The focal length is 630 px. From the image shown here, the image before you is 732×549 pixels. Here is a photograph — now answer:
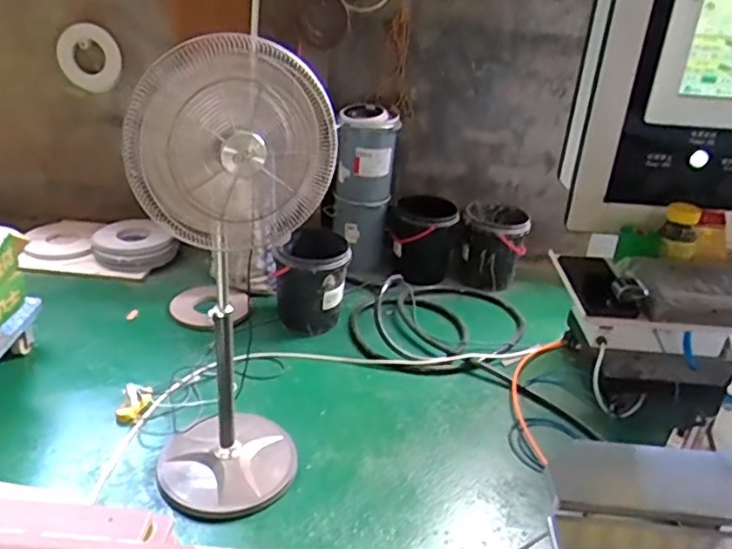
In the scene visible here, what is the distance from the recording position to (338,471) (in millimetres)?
2242

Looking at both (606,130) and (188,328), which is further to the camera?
(188,328)

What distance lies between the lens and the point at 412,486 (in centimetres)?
218.2

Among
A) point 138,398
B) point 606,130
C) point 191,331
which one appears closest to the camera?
point 606,130

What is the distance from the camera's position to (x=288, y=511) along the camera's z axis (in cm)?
201.5

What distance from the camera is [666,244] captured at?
102.4cm

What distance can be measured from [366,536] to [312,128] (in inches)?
49.91

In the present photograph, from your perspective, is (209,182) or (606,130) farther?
(209,182)

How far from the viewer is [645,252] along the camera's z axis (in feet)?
3.428

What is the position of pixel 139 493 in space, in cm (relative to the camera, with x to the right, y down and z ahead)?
(-70.8, 68.6, 195.7)

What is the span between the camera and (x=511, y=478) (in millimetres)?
2297

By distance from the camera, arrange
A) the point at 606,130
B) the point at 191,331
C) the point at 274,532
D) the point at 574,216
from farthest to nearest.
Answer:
the point at 191,331 → the point at 274,532 → the point at 574,216 → the point at 606,130

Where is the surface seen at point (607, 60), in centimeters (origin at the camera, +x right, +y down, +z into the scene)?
(34.6, -30.6, 89.4)

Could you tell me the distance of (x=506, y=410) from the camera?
2640 mm

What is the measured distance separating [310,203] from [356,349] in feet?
4.770

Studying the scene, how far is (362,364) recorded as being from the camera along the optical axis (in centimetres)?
288.4

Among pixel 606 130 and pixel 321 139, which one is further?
pixel 321 139

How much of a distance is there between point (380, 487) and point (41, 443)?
121.2 cm

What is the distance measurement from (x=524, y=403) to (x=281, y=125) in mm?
1739

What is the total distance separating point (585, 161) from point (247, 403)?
5.782 ft

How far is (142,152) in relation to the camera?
142.1 cm

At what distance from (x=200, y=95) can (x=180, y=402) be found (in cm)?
140.2

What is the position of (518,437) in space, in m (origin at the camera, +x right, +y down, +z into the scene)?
(0.619, 0.666, 2.547)
